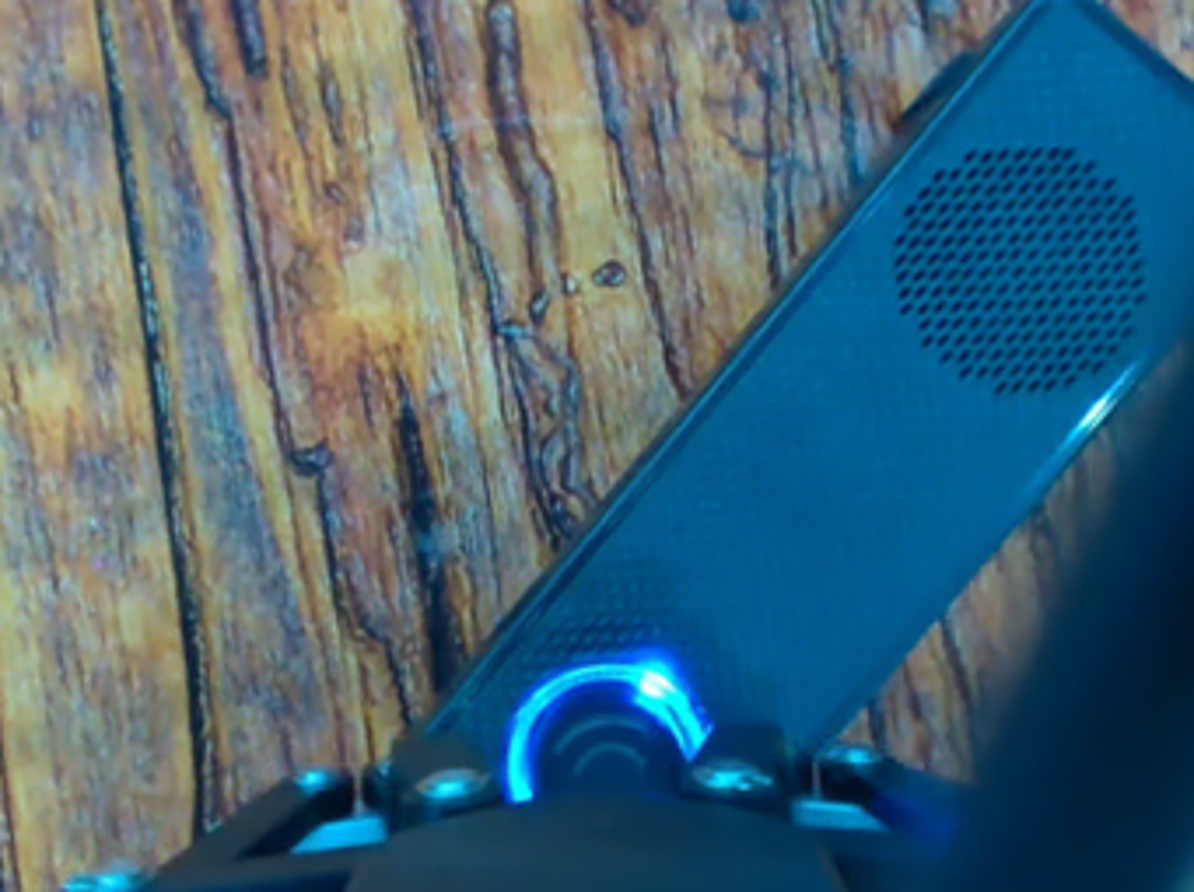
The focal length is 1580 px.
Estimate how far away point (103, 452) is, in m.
0.33
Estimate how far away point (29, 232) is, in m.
0.32
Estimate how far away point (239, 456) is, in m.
0.33
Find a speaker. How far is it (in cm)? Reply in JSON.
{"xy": [803, 522], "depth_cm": 28.3}
